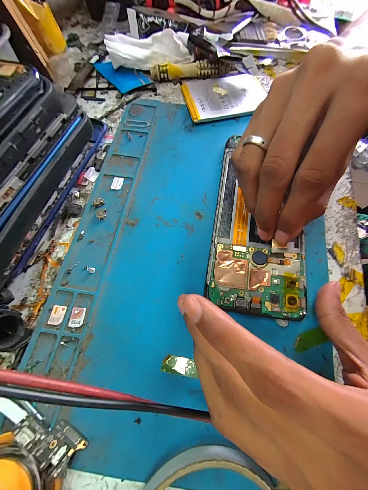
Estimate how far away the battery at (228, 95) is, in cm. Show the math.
Edges: (185, 102), (266, 93)
Real span ~ 8.8 cm
Apparent span = sqrt((266 - 185)**2 + (102 - 93)**2) = 81 px
Focal length ~ 180 px
Depth = focal length * real span / apparent span = 180 * 8.8 / 81 = 19.6 cm
